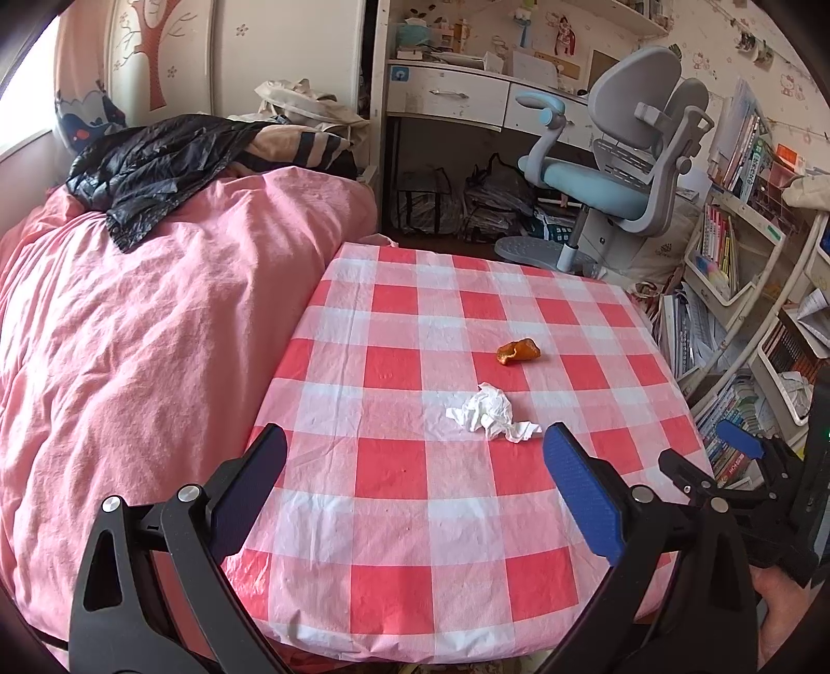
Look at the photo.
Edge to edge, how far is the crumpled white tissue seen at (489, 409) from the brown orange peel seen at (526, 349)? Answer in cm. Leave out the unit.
4.8
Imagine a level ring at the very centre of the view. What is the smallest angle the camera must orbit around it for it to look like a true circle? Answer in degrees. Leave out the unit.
46
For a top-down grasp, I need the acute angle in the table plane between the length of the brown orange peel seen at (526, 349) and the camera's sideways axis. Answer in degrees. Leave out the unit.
10
